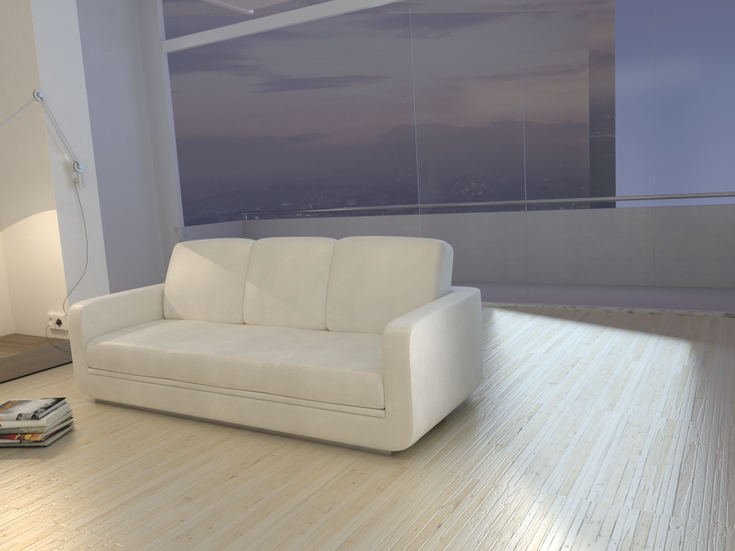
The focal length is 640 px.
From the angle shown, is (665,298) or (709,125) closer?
(709,125)

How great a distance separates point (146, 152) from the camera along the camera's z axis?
24.3 ft

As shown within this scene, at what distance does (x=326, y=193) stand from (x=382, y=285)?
8.03 m

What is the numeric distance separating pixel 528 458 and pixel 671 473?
1.70 feet

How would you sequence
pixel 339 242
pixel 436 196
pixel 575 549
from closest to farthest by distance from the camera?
pixel 575 549, pixel 339 242, pixel 436 196

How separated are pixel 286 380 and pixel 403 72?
914 cm

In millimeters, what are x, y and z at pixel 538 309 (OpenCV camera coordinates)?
(1452, 289, 5399)

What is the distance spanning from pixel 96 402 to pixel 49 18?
8.71 feet

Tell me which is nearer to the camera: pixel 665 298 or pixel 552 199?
pixel 665 298

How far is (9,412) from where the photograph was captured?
302 centimetres

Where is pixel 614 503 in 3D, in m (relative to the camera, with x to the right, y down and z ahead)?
(0.84, 0.78, 2.17)

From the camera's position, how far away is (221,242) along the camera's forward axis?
3.83 metres

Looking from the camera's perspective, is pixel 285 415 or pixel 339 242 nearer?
pixel 285 415

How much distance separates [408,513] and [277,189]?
9.16 metres

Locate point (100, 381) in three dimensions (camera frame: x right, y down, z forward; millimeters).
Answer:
(-1471, 584, 3512)

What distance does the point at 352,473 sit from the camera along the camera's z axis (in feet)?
8.23

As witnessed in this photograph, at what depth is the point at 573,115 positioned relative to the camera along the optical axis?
5.07m

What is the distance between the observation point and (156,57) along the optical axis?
23.6ft

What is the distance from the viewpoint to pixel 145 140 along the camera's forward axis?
7382 mm

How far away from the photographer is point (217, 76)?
10498 millimetres

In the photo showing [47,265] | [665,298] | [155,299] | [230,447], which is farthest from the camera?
[665,298]

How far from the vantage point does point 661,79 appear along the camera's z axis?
4.73m

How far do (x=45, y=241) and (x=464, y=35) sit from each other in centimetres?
370
